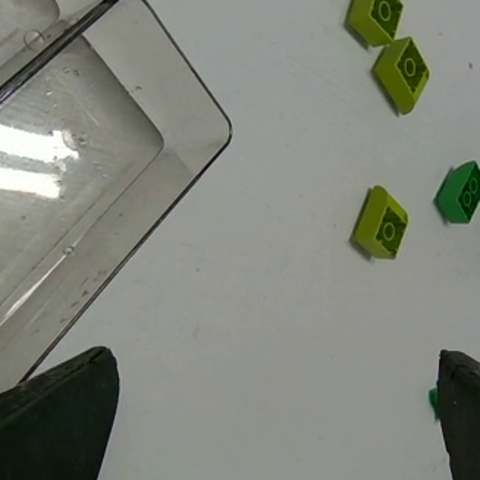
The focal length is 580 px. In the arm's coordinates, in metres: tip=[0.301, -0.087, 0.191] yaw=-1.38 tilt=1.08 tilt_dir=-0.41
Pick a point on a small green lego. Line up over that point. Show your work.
Small green lego: at (383, 219)
Where the gripper would land: (58, 323)
Offset right in the picture ≈ 0.263 m
Offset up in the picture ≈ 0.056 m
Picture right, in the arm's axes = (cos(yaw), sin(yaw)) = (cos(-1.38), sin(-1.38)) = (0.190, -0.982)
Picture up, in the arm's axes = (-sin(yaw), cos(yaw)) = (0.982, 0.190)
Move = offset right × picture right + offset up × picture up = 0.263 × (0.190, -0.982) + 0.056 × (0.982, 0.190) = (0.105, -0.248) m
Target = tip + move = (0.301, -0.087) + (0.105, -0.248) = (0.406, -0.335) m
Distance to move = √(0.105² + (-0.248)²) = 0.269 m
Lined up to begin with (within 0.02 m)? 0.269 ≥ 0.02, so no
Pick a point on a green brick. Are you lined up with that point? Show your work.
Green brick: at (461, 193)
Where the gripper would land: (58, 323)
Offset right in the picture ≈ 0.366 m
Offset up in the picture ≈ 0.084 m
Picture right, in the arm's axes = (cos(yaw), sin(yaw)) = (cos(-1.38), sin(-1.38)) = (0.190, -0.982)
Picture up, in the arm's axes = (-sin(yaw), cos(yaw)) = (0.982, 0.190)
Move = offset right × picture right + offset up × picture up = 0.366 × (0.190, -0.982) + 0.084 × (0.982, 0.190) = (0.152, -0.343) m
Target = tip + move = (0.301, -0.087) + (0.152, -0.343) = (0.453, -0.430) m
Distance to move = √(0.152² + (-0.343)²) = 0.375 m
Lined up (within 0.02 m)? 0.375 ≥ 0.02, so no
